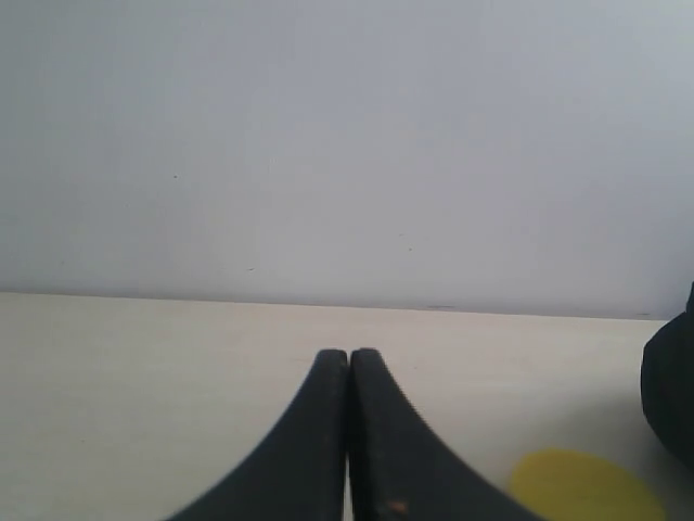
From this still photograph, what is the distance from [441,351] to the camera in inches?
23.68

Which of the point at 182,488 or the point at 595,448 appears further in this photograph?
the point at 595,448

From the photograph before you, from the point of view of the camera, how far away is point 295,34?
0.589m

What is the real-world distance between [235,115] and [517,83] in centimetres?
32.4

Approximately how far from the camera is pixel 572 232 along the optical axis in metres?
0.678

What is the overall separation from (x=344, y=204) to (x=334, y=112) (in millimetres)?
113

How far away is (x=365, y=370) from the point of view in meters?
0.103

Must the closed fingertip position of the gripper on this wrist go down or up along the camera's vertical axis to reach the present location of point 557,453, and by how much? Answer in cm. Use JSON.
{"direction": "down", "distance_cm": 14.0}

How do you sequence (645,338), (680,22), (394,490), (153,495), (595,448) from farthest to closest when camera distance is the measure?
1. (645,338)
2. (680,22)
3. (595,448)
4. (153,495)
5. (394,490)

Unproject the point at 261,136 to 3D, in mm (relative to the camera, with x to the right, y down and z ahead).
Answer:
(-99, -122, 630)

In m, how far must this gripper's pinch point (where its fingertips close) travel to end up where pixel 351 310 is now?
0.566

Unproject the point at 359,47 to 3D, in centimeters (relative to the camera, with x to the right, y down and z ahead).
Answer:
(1.5, -21.3, 59.4)

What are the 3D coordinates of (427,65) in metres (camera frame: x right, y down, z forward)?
(0.092, -0.195, 0.601)

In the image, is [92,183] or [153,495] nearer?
[153,495]

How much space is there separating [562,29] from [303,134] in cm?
30.8

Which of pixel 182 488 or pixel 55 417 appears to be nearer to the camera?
pixel 182 488

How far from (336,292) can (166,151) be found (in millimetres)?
275

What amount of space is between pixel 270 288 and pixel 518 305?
0.331 meters

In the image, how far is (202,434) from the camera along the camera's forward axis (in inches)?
17.95

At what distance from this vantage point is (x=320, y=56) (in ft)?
1.961

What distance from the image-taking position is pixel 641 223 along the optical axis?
0.674 m

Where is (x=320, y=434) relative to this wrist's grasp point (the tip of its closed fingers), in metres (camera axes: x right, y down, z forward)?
(-0.003, -0.002, -0.039)

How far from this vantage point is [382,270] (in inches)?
27.34

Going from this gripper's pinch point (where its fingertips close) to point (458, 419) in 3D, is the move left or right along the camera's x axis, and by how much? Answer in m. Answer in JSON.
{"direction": "right", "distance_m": 0.103}

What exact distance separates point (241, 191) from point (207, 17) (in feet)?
0.643

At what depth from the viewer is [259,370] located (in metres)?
0.550

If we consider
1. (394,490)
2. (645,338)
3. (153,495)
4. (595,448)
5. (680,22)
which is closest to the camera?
(394,490)
